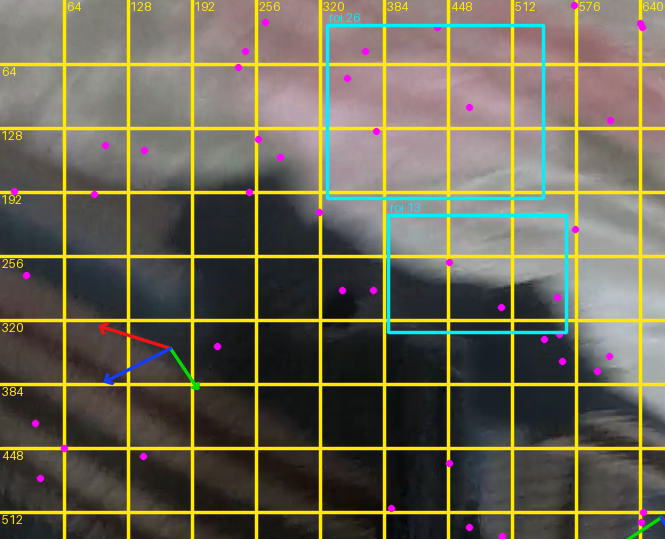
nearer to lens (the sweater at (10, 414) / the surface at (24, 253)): The sweater at (10, 414).
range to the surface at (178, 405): 177 mm.
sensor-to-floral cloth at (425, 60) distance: 328 mm.
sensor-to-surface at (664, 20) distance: 542 mm.
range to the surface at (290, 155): 269 mm.
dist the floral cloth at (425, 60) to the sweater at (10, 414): 296 mm.
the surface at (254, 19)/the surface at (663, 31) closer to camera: The surface at (254, 19).
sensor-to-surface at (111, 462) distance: 159 mm.
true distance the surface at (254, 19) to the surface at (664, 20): 530 mm.
